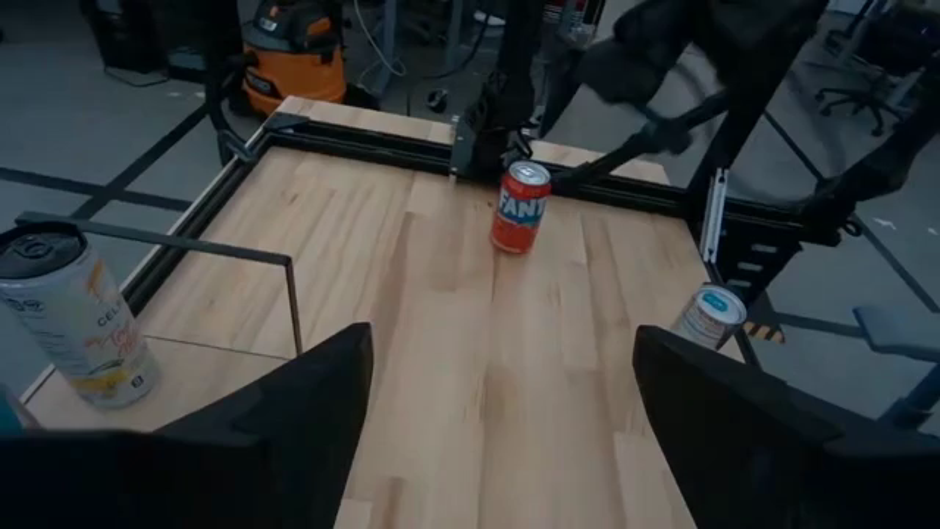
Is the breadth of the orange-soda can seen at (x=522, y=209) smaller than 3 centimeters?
No

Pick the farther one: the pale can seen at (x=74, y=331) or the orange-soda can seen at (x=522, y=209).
The orange-soda can

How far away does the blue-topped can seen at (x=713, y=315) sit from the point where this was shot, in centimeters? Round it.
~46 centimeters

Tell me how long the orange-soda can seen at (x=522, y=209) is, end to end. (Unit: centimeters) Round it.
~13 centimeters

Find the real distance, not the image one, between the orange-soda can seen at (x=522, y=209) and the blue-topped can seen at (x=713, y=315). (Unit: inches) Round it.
~11 inches

